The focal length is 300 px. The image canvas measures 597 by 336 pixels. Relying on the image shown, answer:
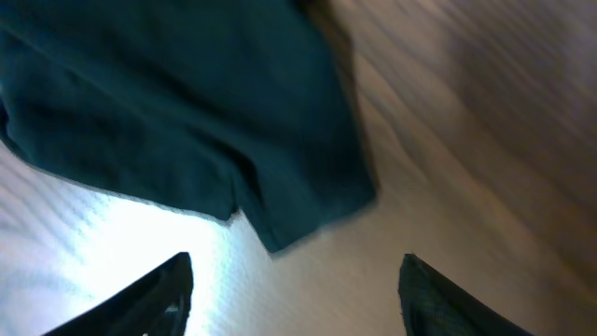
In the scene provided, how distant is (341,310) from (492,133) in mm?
142

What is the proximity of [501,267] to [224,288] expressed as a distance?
173mm

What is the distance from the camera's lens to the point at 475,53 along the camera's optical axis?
177 millimetres

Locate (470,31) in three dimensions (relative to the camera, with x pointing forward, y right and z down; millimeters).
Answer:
(176, 103, -79)

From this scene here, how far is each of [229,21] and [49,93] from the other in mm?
116

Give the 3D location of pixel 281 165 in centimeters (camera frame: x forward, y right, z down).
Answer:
(17.5, -0.8, -0.1)

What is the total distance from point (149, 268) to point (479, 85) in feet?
0.75

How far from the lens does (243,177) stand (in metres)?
0.18

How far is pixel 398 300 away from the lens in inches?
7.41

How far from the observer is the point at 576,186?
18.2 centimetres

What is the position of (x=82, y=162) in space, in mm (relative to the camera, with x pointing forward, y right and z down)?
(179, -127, -2)

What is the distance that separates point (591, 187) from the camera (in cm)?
18.2

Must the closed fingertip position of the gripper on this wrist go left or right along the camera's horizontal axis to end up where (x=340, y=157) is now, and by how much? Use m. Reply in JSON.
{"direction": "right", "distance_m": 0.027}

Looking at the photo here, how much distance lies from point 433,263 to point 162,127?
18.3 cm

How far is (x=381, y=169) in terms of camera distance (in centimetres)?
18.2

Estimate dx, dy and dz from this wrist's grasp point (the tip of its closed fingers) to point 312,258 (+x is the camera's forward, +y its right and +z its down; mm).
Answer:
(92, 10, 22)

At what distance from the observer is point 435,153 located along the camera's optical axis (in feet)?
0.60

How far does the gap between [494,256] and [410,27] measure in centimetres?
14.8

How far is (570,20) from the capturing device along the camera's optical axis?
0.574 ft

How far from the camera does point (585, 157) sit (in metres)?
0.18

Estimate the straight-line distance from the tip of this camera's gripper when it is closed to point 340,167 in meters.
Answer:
0.10

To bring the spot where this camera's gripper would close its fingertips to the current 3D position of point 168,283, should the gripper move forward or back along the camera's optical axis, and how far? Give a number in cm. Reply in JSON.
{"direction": "back", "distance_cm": 2.0}
